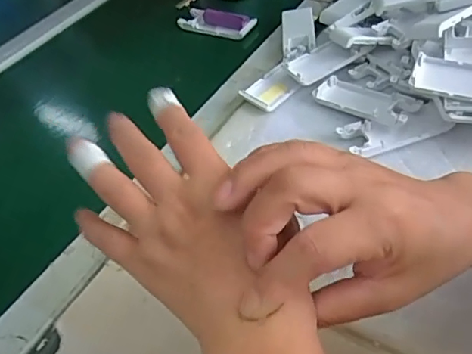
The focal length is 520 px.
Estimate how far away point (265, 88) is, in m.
0.536
